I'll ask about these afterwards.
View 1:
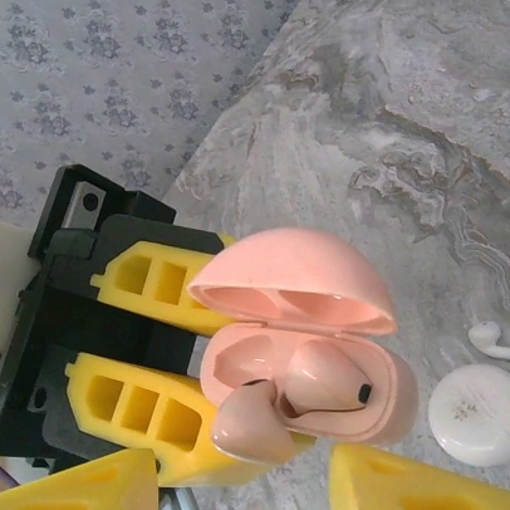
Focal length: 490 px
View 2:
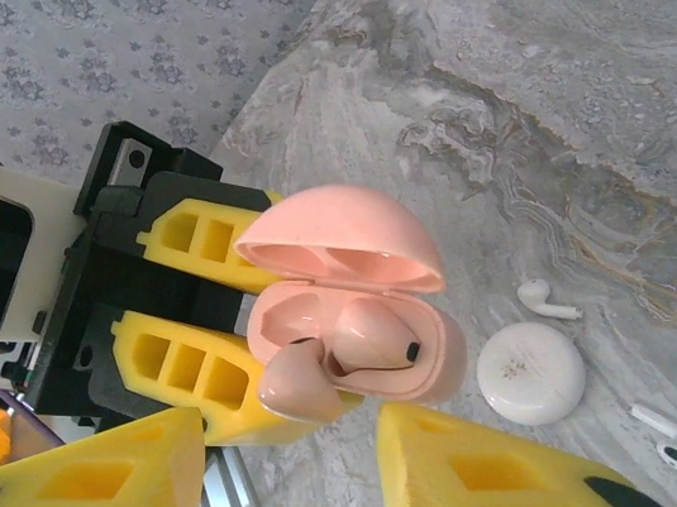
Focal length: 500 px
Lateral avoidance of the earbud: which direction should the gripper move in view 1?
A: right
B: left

B

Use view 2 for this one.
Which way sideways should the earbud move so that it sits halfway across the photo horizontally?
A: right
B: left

B

